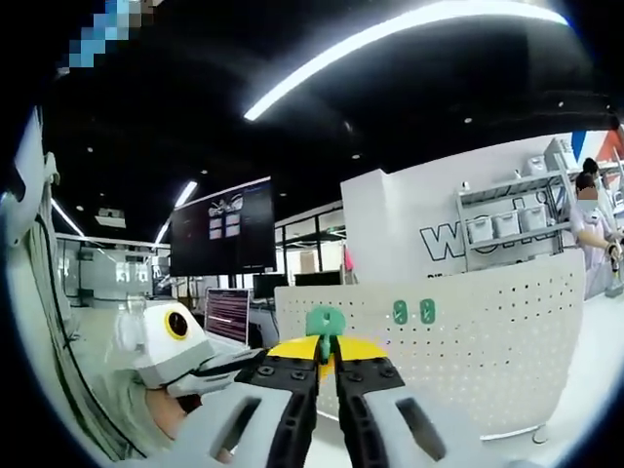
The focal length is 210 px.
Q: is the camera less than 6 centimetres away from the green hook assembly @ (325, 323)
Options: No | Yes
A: No
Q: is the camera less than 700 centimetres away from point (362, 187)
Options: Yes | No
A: Yes
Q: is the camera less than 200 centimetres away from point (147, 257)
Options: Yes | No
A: No
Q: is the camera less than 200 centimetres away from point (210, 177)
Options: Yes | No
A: No
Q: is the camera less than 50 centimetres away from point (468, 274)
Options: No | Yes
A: Yes
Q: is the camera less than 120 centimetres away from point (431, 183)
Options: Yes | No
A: No
